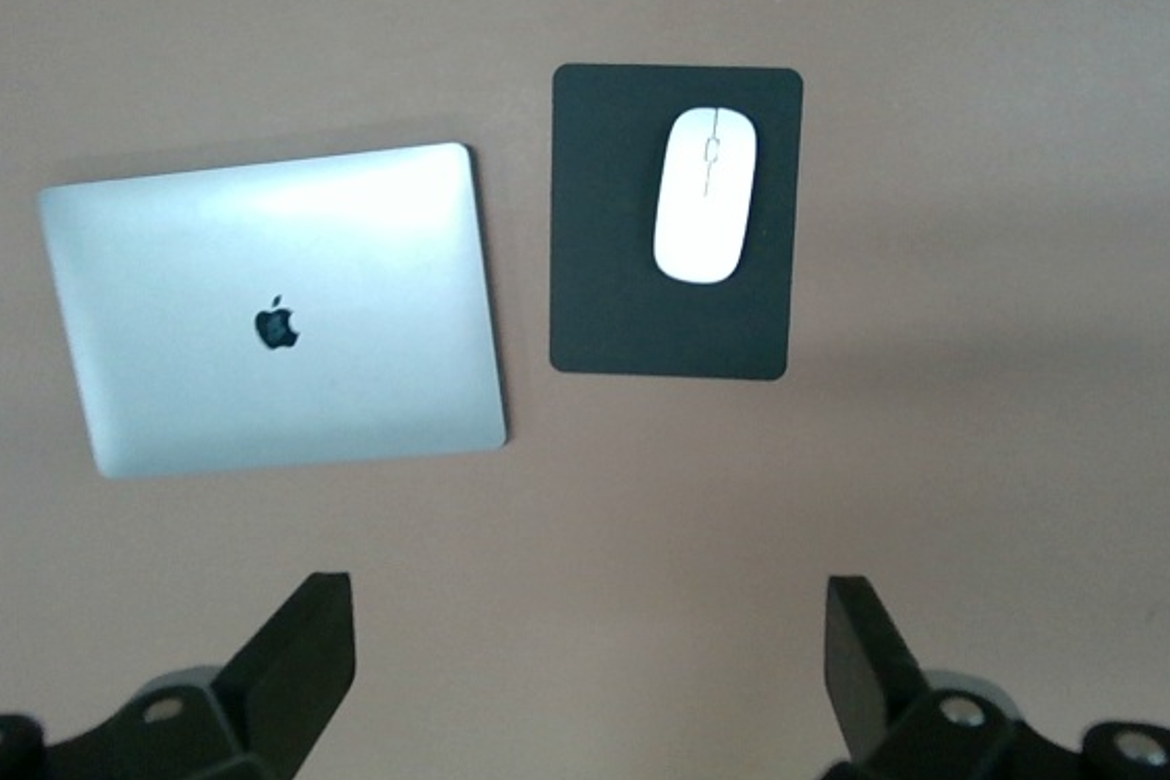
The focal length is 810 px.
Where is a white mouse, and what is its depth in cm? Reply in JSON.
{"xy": [704, 206], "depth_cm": 52.0}
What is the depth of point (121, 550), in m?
0.60
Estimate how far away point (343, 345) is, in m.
0.56
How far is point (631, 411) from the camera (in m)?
0.57
